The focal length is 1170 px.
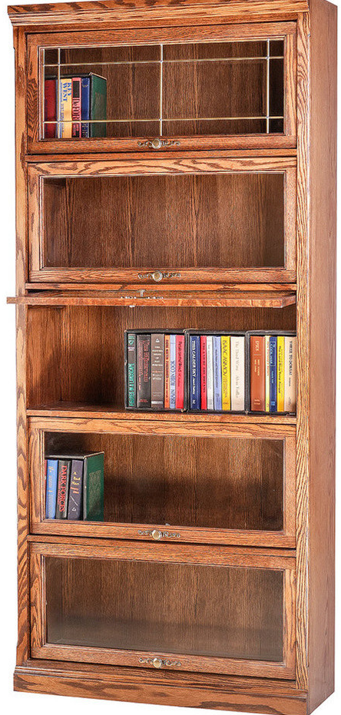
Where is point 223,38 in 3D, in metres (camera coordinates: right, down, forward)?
(0.17, -1.04, 3.81)

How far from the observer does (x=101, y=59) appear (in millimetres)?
4063

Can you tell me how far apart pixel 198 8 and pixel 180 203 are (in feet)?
2.32

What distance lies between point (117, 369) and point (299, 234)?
945mm

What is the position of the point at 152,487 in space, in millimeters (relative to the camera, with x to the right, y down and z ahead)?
(-65, 469, 4236)

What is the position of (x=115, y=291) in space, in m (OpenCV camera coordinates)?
(-0.18, -0.22, 3.94)

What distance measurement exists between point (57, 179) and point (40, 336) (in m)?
0.56

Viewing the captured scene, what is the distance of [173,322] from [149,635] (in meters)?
1.11

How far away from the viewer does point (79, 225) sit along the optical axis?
424 centimetres

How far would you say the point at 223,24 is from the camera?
149 inches

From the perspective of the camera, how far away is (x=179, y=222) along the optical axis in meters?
4.17

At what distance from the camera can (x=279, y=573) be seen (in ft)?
12.5

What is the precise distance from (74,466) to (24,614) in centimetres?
54

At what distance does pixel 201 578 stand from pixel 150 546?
25 cm

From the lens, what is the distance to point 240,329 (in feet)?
13.4

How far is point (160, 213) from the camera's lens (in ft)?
13.8

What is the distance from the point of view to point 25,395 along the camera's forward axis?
4.04m

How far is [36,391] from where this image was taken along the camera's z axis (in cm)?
411
